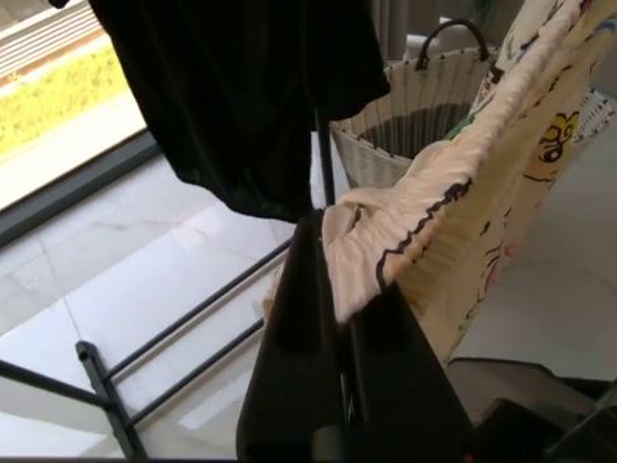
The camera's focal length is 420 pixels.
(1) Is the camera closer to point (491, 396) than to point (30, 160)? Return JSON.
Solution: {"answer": true}
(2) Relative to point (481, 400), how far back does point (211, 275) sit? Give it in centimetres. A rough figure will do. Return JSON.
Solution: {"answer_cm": 28}
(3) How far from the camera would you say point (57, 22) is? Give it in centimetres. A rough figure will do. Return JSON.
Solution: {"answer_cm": 265}
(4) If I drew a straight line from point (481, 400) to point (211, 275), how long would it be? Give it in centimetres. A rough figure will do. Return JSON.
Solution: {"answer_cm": 59}
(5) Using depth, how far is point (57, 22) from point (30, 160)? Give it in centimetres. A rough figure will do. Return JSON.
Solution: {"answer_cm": 91}
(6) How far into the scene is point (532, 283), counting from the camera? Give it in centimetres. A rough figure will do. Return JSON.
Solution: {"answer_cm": 98}
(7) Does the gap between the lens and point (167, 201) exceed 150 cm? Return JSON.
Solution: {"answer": false}
